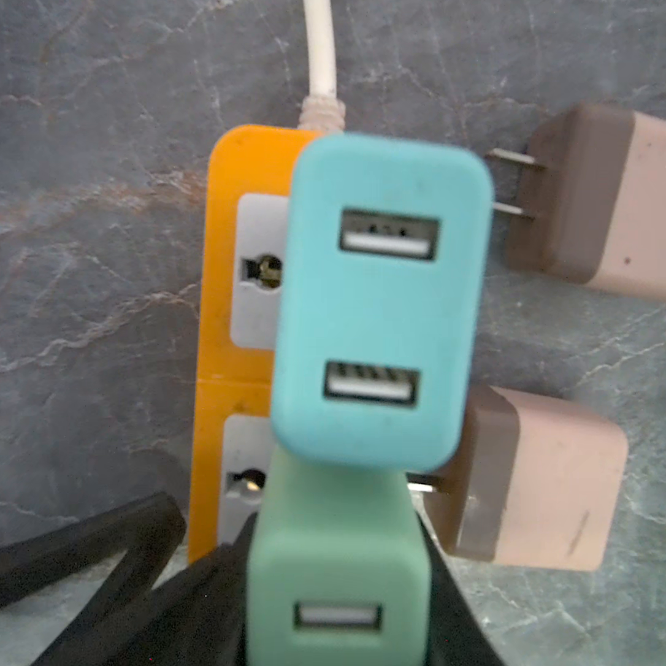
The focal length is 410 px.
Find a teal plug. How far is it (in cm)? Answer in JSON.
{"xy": [378, 301], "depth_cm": 5.2}
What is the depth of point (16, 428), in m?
0.132
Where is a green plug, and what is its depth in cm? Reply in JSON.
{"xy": [333, 581], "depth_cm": 5.7}
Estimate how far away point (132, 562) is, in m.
0.120
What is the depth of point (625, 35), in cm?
12.3
